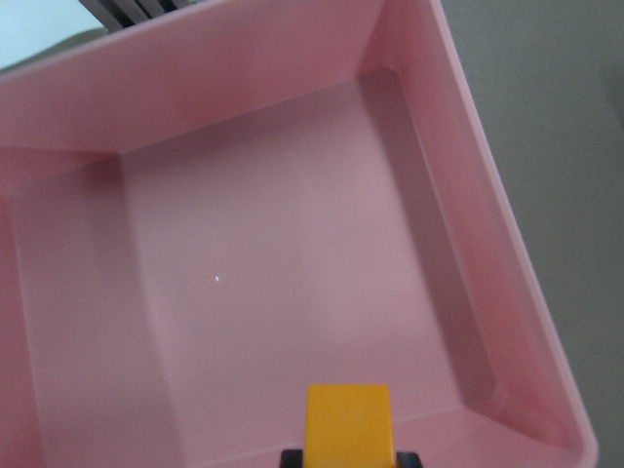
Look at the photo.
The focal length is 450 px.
Which of point (48,63) and point (560,287) is the camera farther from? point (560,287)
Is the distance from the camera to point (546,340) greater than the distance to point (56,376)? Reply YES or NO. NO
How far from point (451,160) is point (546,340), in centimetres? Leave out the unit. 10.7
So how far away from us is point (451,160) in this picture, in centimetres? Leave out the unit. 24.4
